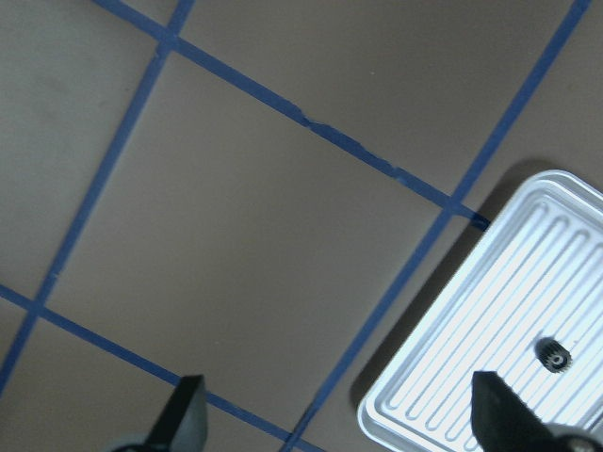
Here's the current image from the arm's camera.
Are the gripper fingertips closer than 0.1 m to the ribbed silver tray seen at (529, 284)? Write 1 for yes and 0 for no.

0

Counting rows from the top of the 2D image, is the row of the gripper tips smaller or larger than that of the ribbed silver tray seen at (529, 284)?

larger

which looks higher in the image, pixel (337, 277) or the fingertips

pixel (337, 277)

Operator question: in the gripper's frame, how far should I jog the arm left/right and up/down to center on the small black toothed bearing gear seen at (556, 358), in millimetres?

193 mm right, 67 mm down

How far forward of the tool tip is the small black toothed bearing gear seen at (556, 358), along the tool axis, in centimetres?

18.7 cm

